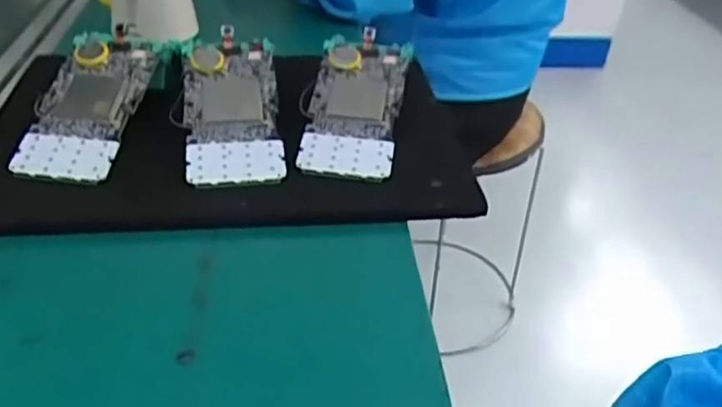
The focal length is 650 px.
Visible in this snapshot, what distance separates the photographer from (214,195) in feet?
1.37

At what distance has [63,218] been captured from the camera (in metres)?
0.40

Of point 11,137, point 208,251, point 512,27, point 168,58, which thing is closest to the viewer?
point 208,251

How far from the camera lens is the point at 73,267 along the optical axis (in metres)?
0.37

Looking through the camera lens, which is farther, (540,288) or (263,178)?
(540,288)

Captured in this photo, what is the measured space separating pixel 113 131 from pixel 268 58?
12.6cm

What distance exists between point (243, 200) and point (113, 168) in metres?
0.09

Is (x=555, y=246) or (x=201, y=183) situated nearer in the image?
(x=201, y=183)

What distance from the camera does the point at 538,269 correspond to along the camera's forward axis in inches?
60.51

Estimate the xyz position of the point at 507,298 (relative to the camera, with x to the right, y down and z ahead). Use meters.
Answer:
(0.332, 0.217, 1.468)

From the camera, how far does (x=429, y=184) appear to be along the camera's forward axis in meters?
0.44

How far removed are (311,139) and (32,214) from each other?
0.19m

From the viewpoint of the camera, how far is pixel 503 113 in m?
1.09

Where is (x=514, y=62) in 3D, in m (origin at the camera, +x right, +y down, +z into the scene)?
(0.240, -0.219, 1.009)

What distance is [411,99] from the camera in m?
0.62

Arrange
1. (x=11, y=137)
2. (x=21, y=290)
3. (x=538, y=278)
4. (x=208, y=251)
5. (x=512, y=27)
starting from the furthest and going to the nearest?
(x=538, y=278), (x=512, y=27), (x=11, y=137), (x=208, y=251), (x=21, y=290)

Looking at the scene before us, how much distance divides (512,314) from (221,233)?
120.0 centimetres

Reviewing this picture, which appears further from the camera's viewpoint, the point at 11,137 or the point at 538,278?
the point at 538,278

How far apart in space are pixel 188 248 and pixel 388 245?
12.6 cm

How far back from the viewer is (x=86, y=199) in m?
0.41

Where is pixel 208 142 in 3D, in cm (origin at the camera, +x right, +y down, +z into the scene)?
(-10.4, -4.2, 44.3)

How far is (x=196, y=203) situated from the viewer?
41.1cm

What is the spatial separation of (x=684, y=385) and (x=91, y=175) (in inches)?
14.27
